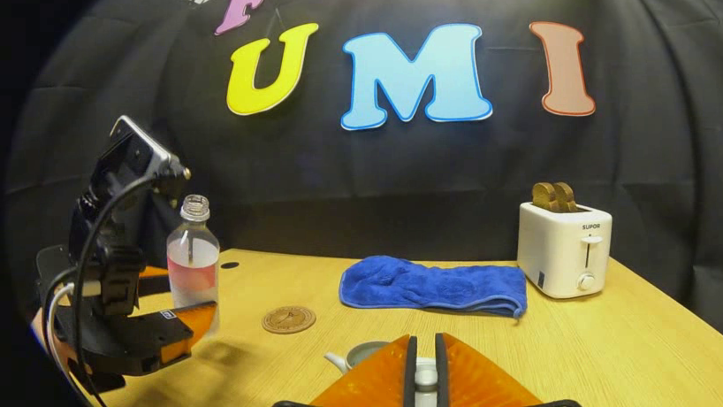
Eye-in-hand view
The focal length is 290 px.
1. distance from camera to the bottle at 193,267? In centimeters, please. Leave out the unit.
25
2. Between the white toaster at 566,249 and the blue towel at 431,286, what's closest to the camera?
white toaster
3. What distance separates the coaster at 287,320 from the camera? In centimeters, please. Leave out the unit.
41
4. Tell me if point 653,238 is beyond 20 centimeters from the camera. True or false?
true
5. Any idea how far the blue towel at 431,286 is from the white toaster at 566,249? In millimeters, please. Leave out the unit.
235
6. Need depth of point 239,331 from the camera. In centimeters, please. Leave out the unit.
38
